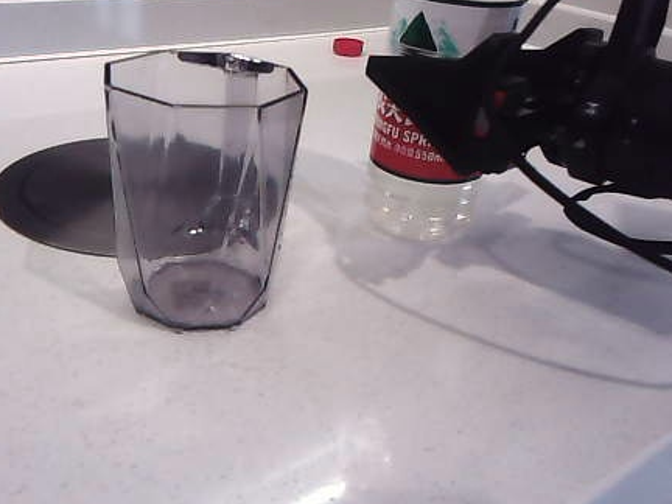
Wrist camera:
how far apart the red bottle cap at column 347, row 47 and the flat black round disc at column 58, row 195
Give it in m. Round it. 0.45
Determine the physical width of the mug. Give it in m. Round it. 0.07
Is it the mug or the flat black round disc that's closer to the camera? mug
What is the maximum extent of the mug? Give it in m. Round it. 0.12
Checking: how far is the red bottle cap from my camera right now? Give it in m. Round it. 0.76
